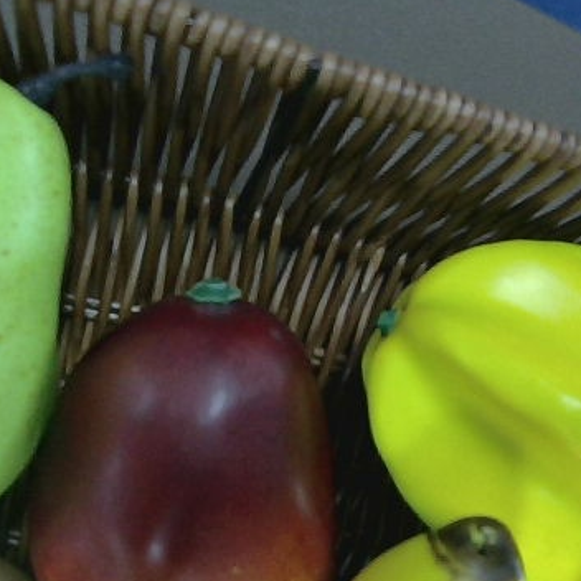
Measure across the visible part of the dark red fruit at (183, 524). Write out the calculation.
True size ≈ 6.1 cm
Edges: (28, 524), (332, 524)
Size in pixels = 332 - 28 = 304 px
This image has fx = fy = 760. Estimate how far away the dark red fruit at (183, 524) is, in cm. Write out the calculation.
Distance = focal length · true size / size in pixels = 760 · 6.1 / 304 = 15.2 cm
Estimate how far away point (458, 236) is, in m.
0.179
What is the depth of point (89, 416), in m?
0.146
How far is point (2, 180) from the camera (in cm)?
12.8
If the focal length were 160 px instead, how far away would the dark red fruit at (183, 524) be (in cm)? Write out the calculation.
Distance = focal length · true size / size in pixels = 160 · 6.1 / 304 = 3.2 cm
